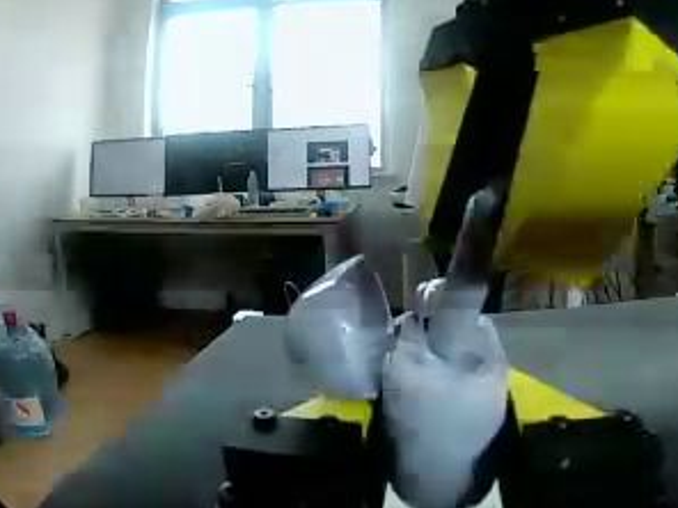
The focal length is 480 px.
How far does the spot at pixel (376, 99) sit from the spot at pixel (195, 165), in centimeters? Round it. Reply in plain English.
The actual distance between the spot at pixel (195, 165) and the spot at pixel (376, 99) is close to 113 centimeters.
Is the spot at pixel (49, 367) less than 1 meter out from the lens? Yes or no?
No.
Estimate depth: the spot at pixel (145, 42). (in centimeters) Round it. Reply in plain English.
In this image, the depth of the spot at pixel (145, 42) is roughly 287 centimeters.
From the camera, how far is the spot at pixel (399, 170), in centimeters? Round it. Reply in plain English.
From where the picture was taken, the spot at pixel (399, 170) is about 280 centimeters away.
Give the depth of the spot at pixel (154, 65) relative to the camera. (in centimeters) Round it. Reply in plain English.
From the lens, the spot at pixel (154, 65) is about 299 centimeters away.
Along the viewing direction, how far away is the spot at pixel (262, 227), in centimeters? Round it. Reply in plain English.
The spot at pixel (262, 227) sits 209 centimeters from the camera.
